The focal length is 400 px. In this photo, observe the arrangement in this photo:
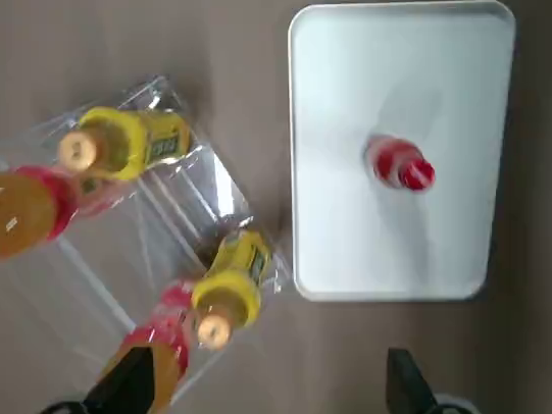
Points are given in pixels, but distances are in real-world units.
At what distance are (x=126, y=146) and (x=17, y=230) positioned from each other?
0.356 ft

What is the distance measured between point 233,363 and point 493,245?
0.425 meters

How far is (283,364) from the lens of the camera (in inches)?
23.84

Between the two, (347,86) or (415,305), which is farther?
(415,305)

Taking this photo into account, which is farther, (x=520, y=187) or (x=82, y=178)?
(x=520, y=187)

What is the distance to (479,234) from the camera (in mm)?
534

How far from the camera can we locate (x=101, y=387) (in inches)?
4.35

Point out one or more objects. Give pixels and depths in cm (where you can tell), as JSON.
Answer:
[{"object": "red cola bottle", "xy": [401, 166], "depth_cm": 36.2}, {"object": "clear acrylic bottle rack", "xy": [158, 251]}, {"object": "white rectangular tray", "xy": [395, 257], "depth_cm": 55.0}]

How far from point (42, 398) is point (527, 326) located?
2.538 feet

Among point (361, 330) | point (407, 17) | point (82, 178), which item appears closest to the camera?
point (82, 178)

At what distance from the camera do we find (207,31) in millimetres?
500

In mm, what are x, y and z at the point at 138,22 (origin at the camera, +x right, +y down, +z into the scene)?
(-169, -227, 504)

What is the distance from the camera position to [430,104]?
0.499 meters

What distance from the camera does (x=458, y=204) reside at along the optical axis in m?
0.526

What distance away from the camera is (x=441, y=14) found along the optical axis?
1.556 ft

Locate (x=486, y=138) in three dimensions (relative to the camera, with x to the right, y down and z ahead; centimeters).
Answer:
(27.2, -8.9, 50.4)

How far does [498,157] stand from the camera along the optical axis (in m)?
0.508

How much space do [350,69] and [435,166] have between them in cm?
16.7
